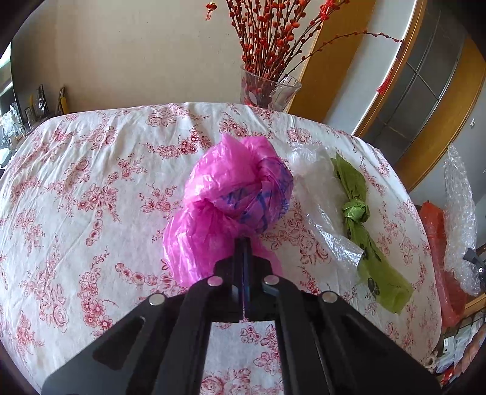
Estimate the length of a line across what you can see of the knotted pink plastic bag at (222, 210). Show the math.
Physical span ~ 6.1 cm
Opposite edges: (182, 205), (278, 219)
Span in pixels = sqrt((278 - 182)**2 + (219 - 205)**2) = 97 px
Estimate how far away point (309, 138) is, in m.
0.23
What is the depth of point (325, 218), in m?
0.16
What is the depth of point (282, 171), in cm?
11.3
